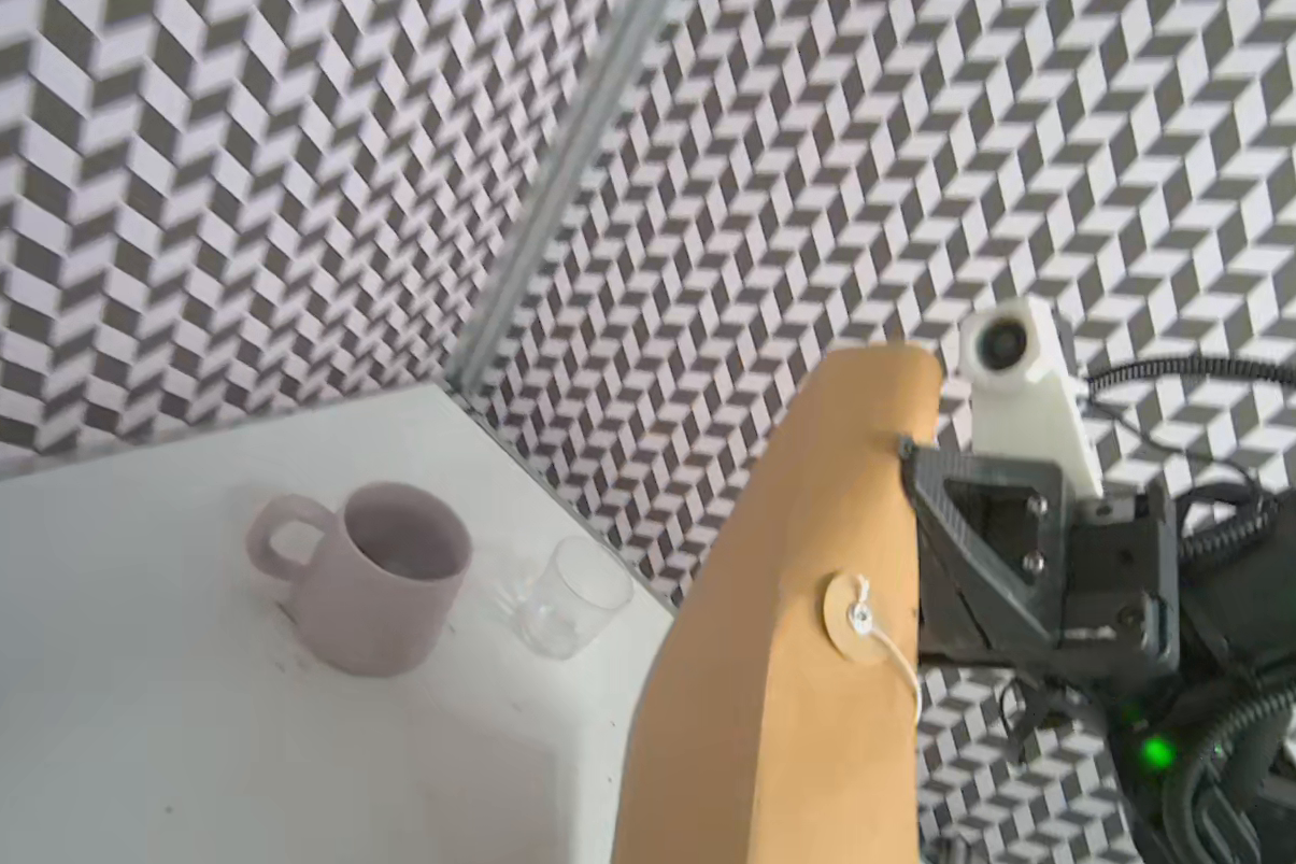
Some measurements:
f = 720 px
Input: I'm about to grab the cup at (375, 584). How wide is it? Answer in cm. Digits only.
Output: 14.2
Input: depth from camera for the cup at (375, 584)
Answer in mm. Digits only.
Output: 454
